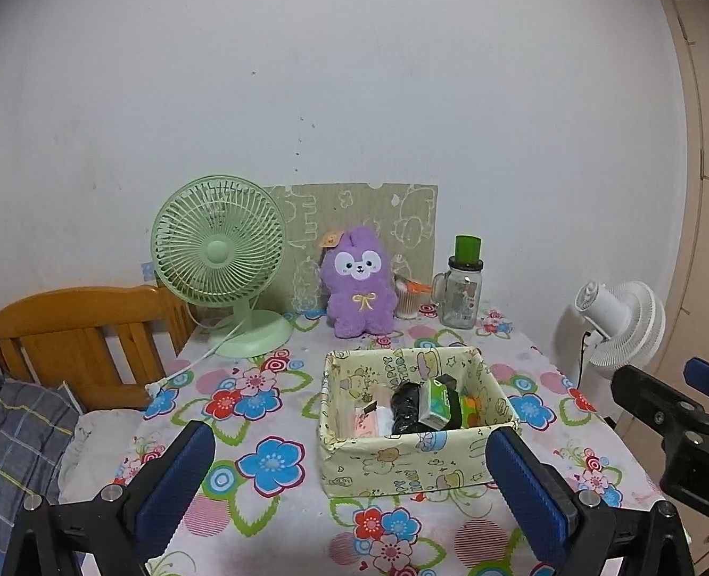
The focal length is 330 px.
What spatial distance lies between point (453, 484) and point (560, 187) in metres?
0.786

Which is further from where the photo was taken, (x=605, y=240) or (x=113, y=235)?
(x=605, y=240)

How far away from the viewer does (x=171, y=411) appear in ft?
1.382

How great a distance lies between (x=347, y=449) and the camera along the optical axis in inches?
10.24

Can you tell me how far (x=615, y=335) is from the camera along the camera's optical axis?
2.194 ft

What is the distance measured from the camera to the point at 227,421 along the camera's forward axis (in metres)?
0.411

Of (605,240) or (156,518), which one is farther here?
(605,240)

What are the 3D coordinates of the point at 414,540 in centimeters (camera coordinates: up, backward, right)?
(-24.4, -24.7, 6.2)

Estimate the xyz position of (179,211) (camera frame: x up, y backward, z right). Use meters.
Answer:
(0.121, -0.429, -0.258)

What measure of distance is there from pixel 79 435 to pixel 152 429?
387mm

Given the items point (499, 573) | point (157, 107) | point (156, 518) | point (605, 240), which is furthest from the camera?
point (605, 240)

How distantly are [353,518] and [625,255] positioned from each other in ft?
3.660

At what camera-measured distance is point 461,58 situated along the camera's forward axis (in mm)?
590

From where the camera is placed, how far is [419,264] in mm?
755

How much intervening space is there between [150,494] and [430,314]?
2.312 ft

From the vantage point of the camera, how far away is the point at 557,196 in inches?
28.74

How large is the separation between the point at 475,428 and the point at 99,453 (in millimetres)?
610

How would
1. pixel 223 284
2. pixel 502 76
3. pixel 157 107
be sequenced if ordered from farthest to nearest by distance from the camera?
pixel 502 76 > pixel 157 107 > pixel 223 284

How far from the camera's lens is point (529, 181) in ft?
2.328

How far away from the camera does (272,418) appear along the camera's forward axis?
0.421 meters

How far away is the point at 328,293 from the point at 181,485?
0.679 m

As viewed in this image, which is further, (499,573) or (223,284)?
(223,284)

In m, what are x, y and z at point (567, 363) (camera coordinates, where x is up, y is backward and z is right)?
(-0.234, -0.932, 0.736)
